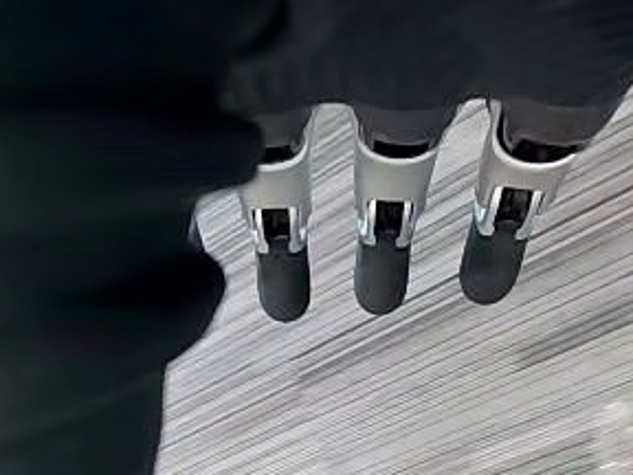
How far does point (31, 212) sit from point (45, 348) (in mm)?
11

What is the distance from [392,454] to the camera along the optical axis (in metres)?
0.59

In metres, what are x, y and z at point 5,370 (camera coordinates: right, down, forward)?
(-0.024, 0.010, 0.051)

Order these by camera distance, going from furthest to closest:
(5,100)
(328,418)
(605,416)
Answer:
1. (328,418)
2. (605,416)
3. (5,100)

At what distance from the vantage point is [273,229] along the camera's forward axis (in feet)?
0.56

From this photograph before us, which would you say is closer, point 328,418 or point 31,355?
point 31,355

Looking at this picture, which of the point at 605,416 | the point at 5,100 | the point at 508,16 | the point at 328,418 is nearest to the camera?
the point at 5,100

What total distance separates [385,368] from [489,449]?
11.9 centimetres

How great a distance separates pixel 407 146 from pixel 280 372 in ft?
1.79

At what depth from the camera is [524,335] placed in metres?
0.55

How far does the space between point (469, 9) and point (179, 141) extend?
41 mm

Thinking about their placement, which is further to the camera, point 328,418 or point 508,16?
point 328,418

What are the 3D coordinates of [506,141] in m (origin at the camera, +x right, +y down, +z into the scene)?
(0.037, -0.018, 0.135)

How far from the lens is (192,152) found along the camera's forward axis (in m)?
0.06

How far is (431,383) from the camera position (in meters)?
0.58

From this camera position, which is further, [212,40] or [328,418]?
[328,418]

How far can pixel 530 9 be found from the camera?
82mm

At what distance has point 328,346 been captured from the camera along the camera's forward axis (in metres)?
0.64

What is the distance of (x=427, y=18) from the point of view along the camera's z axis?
82 mm

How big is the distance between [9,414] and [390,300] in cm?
14.8

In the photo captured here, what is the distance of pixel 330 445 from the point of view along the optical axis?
0.62m

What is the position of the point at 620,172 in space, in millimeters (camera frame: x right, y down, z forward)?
(244, -50, 542)
